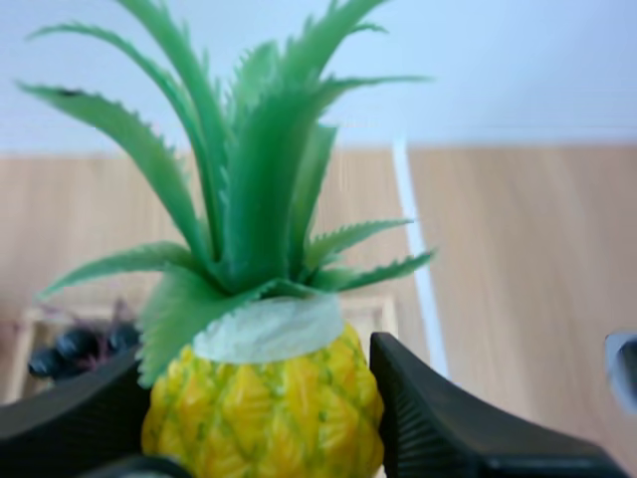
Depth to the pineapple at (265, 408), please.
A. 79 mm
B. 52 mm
A
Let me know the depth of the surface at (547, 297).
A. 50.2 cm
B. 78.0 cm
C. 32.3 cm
C
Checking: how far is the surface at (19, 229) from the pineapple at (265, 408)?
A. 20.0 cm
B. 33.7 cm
B
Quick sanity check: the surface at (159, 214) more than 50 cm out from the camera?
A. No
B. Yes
A
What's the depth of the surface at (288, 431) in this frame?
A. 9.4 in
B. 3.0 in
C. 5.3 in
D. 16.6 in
B
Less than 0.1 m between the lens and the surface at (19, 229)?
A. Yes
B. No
B
